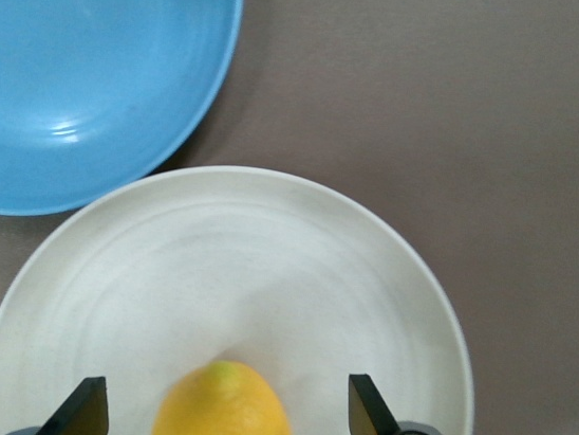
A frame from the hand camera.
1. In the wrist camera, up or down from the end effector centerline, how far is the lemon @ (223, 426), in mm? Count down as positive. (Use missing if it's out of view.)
+22
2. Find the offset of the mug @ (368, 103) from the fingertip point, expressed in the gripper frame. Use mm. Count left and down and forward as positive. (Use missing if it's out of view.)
missing
